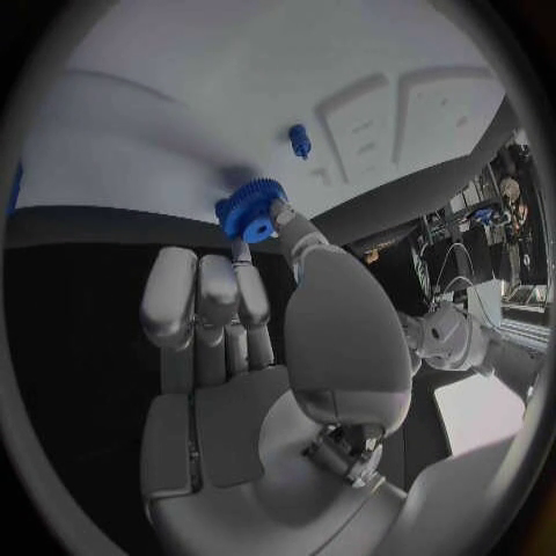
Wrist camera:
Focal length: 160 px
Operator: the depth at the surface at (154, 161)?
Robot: 0.080 metres.
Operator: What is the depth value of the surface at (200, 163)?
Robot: 0.101 metres.
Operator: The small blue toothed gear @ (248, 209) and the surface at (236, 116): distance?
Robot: 0.054 metres.
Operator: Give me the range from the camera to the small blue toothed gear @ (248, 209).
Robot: 0.113 metres.
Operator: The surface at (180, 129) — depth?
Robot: 0.069 metres.
